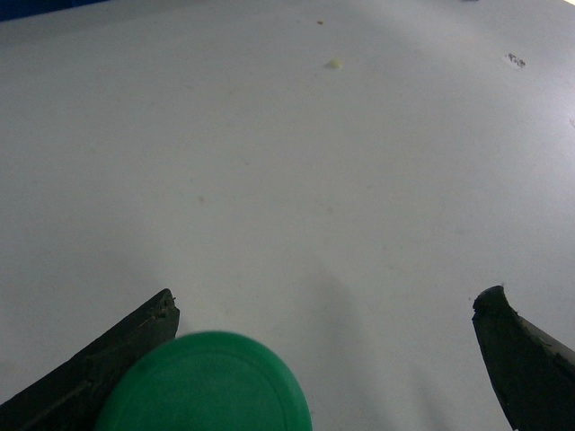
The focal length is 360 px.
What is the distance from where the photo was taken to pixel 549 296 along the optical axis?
170mm

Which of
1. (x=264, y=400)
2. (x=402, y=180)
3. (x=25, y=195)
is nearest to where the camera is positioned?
(x=264, y=400)

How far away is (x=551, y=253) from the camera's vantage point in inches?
7.28

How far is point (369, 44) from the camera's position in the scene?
0.919ft

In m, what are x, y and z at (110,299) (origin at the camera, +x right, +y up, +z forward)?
(-0.074, -0.031, 0.143)

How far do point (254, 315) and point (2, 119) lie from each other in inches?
6.85

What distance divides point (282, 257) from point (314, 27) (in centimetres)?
20.8

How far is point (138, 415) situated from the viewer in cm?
6.3

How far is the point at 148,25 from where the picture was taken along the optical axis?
0.848 ft

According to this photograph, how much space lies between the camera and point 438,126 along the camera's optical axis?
23.3 centimetres

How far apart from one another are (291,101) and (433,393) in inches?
6.92

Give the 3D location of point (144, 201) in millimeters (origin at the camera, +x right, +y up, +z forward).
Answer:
(-72, 9, 171)

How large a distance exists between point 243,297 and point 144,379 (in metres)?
0.083

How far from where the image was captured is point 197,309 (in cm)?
14.4

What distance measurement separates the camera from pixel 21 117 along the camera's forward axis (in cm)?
19.4

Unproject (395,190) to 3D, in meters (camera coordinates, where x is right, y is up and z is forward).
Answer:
(0.054, 0.016, 0.195)

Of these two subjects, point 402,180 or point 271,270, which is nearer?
point 271,270

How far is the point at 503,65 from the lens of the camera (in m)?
0.290

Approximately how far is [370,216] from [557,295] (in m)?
0.095

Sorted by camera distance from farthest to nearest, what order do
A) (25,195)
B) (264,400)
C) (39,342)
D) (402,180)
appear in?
(402,180), (25,195), (39,342), (264,400)

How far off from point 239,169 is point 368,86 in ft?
0.387

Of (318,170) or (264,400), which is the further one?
(318,170)

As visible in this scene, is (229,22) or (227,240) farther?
(229,22)
